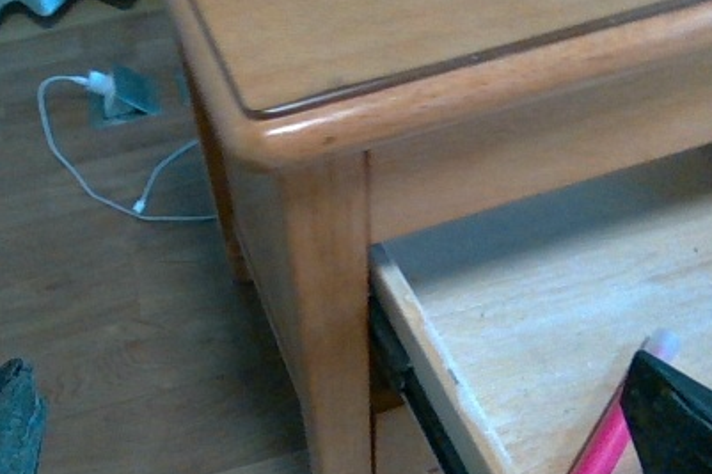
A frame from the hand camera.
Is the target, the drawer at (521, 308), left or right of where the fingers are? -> Right, no doubt.
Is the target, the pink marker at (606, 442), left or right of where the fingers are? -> Right, no doubt.
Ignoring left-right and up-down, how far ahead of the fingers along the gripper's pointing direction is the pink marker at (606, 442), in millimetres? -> 186 mm more.
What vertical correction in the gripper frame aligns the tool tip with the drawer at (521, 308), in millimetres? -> The TCP, moving up or down in the tool frame to center on the drawer at (521, 308), needs to go 184 mm down.
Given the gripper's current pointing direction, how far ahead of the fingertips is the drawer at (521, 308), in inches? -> Approx. 11.1 in.
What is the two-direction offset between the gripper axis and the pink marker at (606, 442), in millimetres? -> It's 173 mm to the right and 203 mm down.
